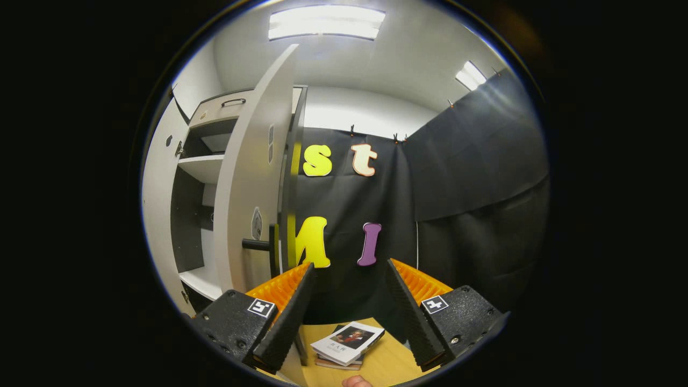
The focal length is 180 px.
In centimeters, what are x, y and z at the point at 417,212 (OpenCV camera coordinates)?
(50.1, 11.9, 110.7)

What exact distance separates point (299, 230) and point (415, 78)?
6.854 ft

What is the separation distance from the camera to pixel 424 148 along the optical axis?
106.1 centimetres

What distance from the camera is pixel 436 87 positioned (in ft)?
4.695

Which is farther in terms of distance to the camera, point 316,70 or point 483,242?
point 316,70

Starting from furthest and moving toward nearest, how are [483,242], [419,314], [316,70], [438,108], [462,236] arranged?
[438,108], [316,70], [462,236], [483,242], [419,314]

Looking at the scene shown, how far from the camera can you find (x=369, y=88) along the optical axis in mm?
1626

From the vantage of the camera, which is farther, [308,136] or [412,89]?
[412,89]

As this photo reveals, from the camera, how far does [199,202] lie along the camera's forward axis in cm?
53.4

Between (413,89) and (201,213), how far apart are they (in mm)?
2367

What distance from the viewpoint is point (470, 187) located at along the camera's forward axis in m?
0.745

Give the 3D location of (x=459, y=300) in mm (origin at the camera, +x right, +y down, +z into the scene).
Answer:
(63, 64, 61)

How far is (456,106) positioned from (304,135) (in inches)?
39.86

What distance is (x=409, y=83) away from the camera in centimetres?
145.5

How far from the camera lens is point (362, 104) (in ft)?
4.813

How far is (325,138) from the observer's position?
100.2 cm

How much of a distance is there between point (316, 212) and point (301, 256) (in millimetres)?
272

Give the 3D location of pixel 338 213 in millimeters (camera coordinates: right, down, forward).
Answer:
(-34, 97, 897)

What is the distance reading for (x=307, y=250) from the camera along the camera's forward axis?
0.796 m

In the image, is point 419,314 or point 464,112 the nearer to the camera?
point 419,314

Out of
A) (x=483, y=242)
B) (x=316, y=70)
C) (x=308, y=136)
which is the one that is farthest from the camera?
(x=316, y=70)

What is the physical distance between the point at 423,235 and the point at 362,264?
473mm

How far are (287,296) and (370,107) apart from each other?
1.778 meters
